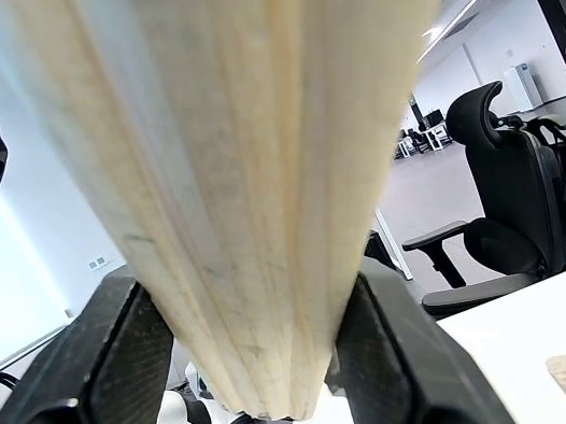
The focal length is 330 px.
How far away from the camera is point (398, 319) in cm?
6.0

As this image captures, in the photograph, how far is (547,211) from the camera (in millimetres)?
860

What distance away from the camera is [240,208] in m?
0.054

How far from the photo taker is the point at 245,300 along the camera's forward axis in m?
0.067

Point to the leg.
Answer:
(229, 155)

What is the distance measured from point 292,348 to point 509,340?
1.941 ft

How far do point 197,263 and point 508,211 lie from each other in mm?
1160

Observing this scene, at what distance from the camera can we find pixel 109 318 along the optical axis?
0.190 feet

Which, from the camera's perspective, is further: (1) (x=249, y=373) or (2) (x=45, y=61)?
(1) (x=249, y=373)

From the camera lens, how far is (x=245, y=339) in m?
0.077

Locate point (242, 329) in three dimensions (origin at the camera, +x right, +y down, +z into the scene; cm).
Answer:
(-0.9, 2.8, 7.4)

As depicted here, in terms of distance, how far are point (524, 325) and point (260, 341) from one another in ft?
2.054

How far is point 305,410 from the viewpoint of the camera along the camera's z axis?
0.365 ft

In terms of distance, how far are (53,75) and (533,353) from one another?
0.622m

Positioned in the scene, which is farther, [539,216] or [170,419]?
[539,216]

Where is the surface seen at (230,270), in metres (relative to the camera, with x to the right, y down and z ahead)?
(-0.010, 0.011, 0.061)

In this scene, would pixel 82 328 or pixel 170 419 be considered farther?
pixel 170 419

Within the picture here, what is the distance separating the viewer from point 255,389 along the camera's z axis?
3.83 inches
